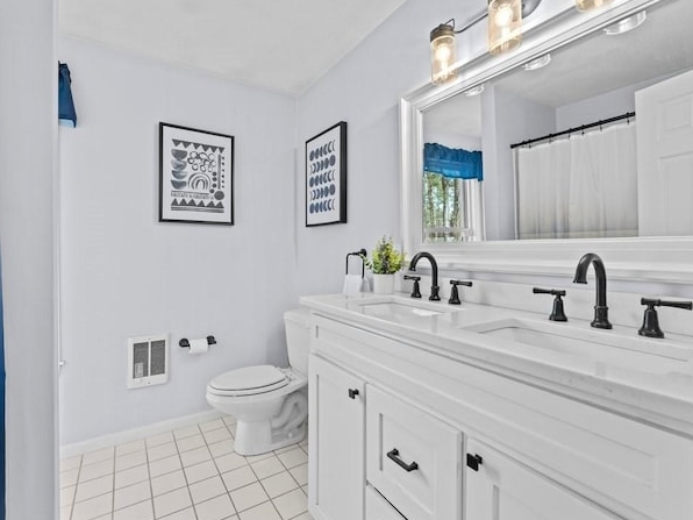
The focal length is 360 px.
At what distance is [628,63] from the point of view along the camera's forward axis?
104 cm

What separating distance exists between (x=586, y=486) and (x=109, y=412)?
2.36m

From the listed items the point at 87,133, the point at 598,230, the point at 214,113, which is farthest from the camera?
the point at 214,113

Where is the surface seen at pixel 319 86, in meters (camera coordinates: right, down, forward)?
(-0.19, -1.17, 2.44)

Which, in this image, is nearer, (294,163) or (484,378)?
(484,378)

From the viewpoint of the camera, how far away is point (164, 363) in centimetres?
225

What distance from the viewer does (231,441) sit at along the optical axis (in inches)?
85.1

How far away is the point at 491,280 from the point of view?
1.39m

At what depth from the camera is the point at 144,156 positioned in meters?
2.18

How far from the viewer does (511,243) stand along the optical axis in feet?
4.30

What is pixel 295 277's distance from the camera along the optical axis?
2.71 meters

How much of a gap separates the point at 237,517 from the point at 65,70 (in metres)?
2.35

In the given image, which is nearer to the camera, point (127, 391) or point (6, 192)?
point (6, 192)

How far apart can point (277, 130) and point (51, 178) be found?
2.01 m

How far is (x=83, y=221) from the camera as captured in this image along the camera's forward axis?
1.99m

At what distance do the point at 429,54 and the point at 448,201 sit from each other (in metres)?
0.67

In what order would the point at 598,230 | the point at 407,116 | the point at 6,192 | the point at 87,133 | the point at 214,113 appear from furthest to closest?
the point at 214,113 → the point at 87,133 → the point at 407,116 → the point at 598,230 → the point at 6,192

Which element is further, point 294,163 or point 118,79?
point 294,163

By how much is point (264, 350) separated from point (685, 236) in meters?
2.31

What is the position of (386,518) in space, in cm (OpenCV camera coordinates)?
(12, 76, 109)

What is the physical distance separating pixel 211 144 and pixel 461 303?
6.19 ft

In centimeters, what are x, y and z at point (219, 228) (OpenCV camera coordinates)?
(-86, -21, 243)

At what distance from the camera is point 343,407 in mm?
1282
